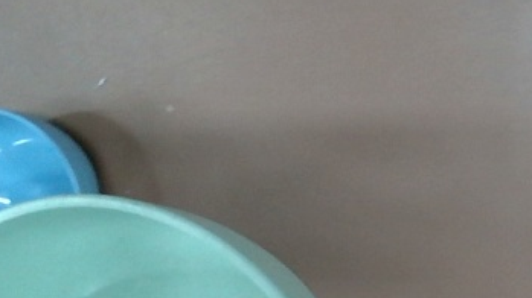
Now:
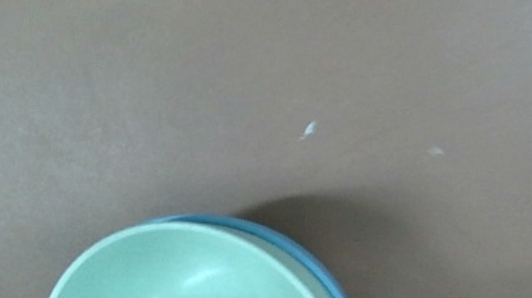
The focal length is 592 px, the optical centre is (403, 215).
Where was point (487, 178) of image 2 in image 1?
[193, 124]
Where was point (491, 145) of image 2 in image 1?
[196, 104]
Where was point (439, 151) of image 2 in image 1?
[167, 102]
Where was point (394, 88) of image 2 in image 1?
[145, 60]
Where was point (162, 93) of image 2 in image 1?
[17, 36]
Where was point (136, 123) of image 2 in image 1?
[2, 51]
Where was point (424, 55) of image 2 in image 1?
[163, 43]
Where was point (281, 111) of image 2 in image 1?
[82, 61]
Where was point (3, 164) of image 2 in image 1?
out of view
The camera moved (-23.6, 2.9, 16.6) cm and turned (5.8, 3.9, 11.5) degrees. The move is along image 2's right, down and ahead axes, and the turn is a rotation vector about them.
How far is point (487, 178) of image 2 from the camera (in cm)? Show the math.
Same point in image 1: (193, 124)
Lens distortion: small
Without the rotation = (193, 124) rotated by (-5.8, -3.9, -11.5) degrees = (140, 231)
Shift in x = 140 - 487 = -347 px
Pixels from centre = 140 - 403 = -263 px
Depth = (focal length * move right - pixels from centre * move ahead) / shift = (592 * (-23.6) - (-263) * 16.6) / (-347) = (-13971.2 - (-4365.8)) / (-347) = -9605.4 / (-347) = 27.7 cm
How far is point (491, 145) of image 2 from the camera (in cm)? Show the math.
Same point in image 1: (196, 104)
Lens distortion: small
Without the rotation = (196, 104) rotated by (-5.8, -3.9, -11.5) degrees = (140, 211)
Shift in x = 140 - 491 = -351 px
Pixels from centre = 140 - 403 = -263 px
Depth = (focal length * move right - pixels from centre * move ahead) / shift = (592 * (-23.6) - (-263) * 16.6) / (-351) = (-13971.2 - (-4365.8)) / (-351) = -9605.4 / (-351) = 27.4 cm
